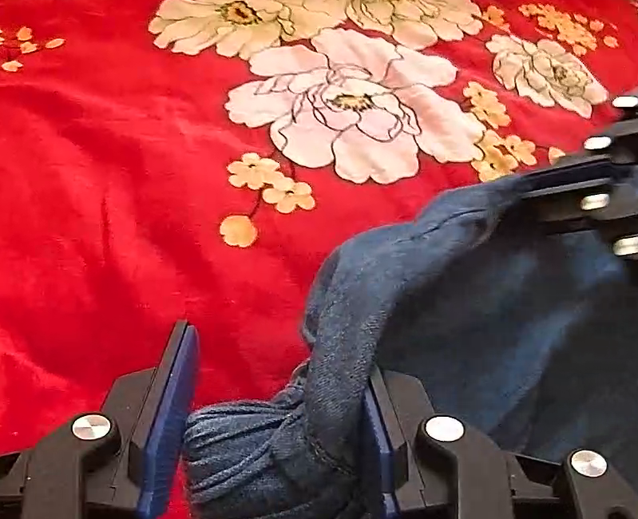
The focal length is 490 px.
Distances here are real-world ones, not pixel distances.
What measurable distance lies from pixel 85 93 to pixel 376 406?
300 mm

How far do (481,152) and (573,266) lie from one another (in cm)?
13.2

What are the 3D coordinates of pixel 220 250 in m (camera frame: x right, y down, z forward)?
(-0.044, -0.004, 0.217)

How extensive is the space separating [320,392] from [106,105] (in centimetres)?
25.8

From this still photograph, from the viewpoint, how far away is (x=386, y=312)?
116 mm

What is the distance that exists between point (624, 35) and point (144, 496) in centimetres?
57.7

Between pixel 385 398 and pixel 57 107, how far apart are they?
29.5cm

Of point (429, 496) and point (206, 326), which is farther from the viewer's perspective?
point (206, 326)

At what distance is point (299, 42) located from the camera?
0.341 m

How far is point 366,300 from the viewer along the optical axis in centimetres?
11.8

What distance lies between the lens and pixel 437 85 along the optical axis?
312mm

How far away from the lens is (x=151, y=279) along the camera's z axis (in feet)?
0.674

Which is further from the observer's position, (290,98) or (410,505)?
(290,98)

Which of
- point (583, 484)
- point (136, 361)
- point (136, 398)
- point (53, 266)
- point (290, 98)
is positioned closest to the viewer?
point (583, 484)

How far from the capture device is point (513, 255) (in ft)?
0.495

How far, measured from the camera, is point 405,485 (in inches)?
2.85

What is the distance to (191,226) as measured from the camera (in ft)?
0.738

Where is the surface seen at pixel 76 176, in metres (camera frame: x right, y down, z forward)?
(-0.132, -0.044, 0.244)

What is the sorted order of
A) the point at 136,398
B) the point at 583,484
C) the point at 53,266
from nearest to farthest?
1. the point at 583,484
2. the point at 136,398
3. the point at 53,266

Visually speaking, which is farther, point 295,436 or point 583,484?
point 295,436

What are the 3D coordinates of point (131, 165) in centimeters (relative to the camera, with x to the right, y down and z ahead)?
(-10.1, -5.0, 25.0)

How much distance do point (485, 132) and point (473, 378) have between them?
0.190 metres

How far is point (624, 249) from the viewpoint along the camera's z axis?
0.483ft
